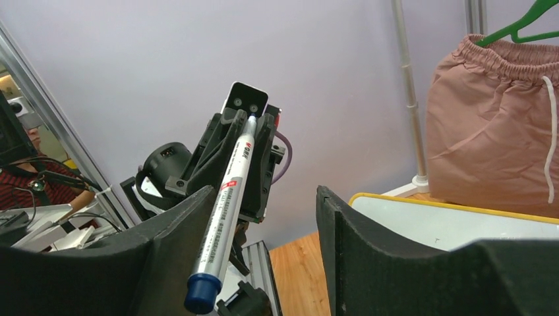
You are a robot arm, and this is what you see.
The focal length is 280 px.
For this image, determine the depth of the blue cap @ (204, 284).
Approx. 9.2 cm.
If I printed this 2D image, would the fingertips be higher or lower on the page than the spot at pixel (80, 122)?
Lower.
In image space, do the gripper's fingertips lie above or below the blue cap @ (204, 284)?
Above.
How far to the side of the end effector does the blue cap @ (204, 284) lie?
1.7 cm to the left.
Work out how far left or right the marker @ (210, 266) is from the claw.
1.6 cm to the left.
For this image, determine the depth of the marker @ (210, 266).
Approx. 9.6 cm.
